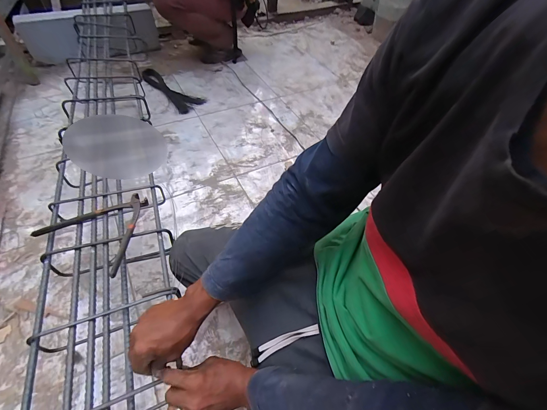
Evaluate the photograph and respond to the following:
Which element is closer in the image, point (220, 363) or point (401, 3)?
point (220, 363)

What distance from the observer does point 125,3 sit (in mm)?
1480

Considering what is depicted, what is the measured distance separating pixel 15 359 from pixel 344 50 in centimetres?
201.4

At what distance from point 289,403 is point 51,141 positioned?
3.876 ft

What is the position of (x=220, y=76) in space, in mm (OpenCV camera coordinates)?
(-271, -658, 1393)

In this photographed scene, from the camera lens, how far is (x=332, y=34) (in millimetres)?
1863

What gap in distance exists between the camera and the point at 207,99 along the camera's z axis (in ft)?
4.181

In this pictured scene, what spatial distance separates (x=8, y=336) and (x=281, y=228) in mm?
714

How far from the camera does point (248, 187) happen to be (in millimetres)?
952

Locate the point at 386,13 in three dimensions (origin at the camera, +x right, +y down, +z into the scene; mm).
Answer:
(667, -1130, 1602)

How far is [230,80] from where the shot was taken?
139.2cm

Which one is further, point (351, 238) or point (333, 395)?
point (351, 238)

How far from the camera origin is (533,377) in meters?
0.160

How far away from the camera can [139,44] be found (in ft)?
4.460

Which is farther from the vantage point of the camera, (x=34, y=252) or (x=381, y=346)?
(x=34, y=252)

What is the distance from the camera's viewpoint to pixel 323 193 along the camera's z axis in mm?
340

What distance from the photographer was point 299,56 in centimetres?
160.9

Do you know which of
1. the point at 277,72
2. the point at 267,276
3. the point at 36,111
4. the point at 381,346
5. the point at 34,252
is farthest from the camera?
the point at 277,72

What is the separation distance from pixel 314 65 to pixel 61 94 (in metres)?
1.276

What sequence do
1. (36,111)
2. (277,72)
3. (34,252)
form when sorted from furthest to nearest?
(277,72)
(36,111)
(34,252)

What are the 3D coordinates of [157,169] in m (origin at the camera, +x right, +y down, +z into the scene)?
(-0.404, -0.124, 0.950)

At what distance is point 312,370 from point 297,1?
8.421 ft

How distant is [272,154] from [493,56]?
3.004 feet
